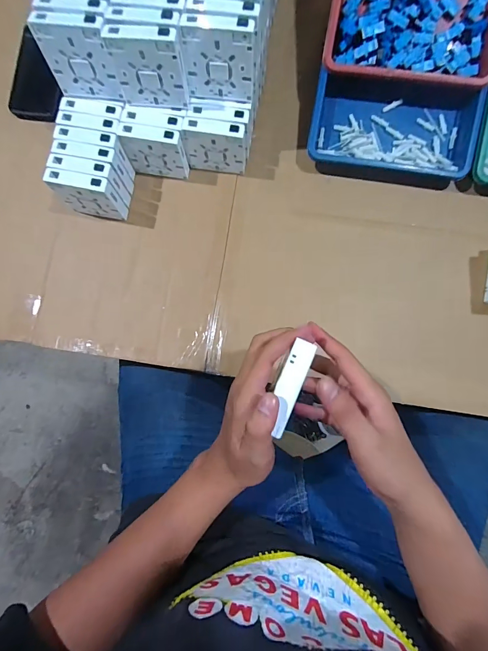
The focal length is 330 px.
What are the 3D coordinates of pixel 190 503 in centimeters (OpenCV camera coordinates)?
(-5.1, 16.9, 31.8)

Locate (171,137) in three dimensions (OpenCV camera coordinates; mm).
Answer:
(-99, -257, 458)

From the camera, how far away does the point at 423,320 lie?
0.526 meters

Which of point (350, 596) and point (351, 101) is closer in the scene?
point (350, 596)

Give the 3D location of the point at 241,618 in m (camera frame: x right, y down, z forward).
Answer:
(-0.002, 0.217, 0.248)

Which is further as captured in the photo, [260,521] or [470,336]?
[470,336]

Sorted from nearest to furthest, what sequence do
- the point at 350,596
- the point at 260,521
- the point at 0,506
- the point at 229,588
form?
the point at 229,588
the point at 350,596
the point at 260,521
the point at 0,506

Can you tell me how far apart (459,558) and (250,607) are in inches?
6.81

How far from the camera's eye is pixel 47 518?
3.825ft

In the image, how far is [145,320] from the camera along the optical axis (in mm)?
511

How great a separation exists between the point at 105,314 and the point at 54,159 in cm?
21.9

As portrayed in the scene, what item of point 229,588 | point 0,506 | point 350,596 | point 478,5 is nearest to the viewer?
point 229,588

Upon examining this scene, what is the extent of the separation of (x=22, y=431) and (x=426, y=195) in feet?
4.663

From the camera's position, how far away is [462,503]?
1.429 feet

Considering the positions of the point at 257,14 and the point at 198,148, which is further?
the point at 198,148

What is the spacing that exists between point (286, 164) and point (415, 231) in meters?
0.230

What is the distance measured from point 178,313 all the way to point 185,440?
185 mm

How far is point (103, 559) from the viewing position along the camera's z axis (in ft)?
1.081

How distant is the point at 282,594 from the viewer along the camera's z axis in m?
0.293

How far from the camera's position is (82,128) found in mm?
464

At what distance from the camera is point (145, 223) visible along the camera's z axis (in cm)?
53.2

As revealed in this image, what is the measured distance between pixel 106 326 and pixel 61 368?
92.9 cm

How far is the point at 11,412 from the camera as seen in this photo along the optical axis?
1.219m
